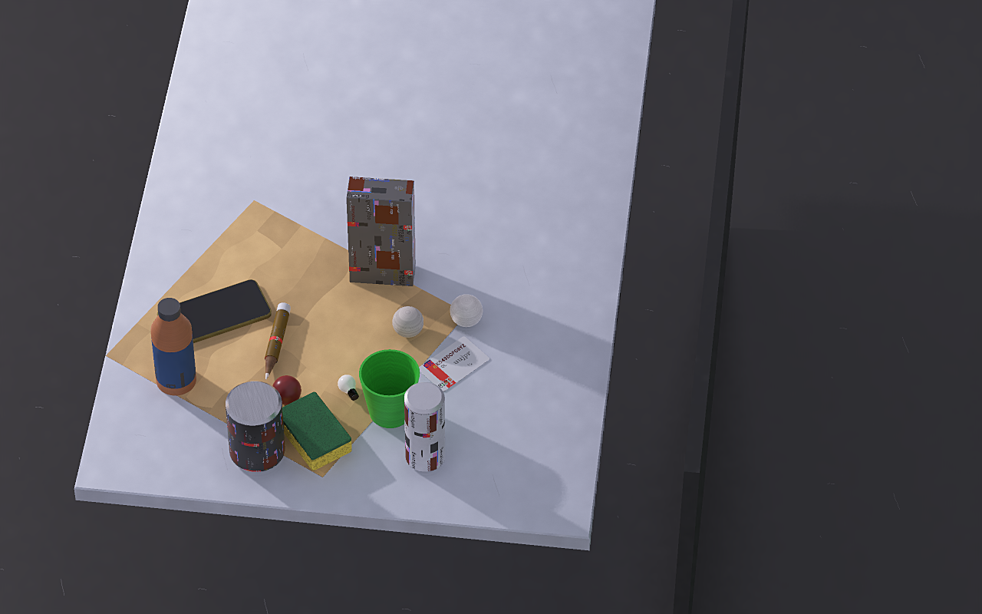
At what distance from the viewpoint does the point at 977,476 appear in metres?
5.634

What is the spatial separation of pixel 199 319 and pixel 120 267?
3.050 feet

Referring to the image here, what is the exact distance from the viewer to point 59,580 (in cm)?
550.2

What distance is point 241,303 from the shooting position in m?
5.006

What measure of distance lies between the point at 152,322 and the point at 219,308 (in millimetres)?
95

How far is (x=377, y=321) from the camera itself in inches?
196.78

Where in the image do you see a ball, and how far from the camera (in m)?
[466,310], 4.959 m

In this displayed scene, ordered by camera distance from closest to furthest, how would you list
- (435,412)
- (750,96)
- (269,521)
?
(435,412) → (269,521) → (750,96)

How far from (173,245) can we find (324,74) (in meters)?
0.384

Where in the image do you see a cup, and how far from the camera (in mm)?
(387, 385), 4900 mm

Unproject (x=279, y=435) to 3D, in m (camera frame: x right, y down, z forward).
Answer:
(-0.279, 0.169, 4.800)

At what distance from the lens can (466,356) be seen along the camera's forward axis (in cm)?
495.9

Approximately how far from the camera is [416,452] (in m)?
4.802

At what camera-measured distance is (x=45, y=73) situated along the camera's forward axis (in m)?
6.162

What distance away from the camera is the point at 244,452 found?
479.9cm

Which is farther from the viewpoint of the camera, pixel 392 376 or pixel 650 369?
pixel 650 369

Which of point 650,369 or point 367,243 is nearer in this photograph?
point 367,243

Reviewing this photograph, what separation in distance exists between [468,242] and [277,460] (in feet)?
1.525

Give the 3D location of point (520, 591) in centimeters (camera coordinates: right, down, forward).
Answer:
(4.5, 42.9, 549.3)
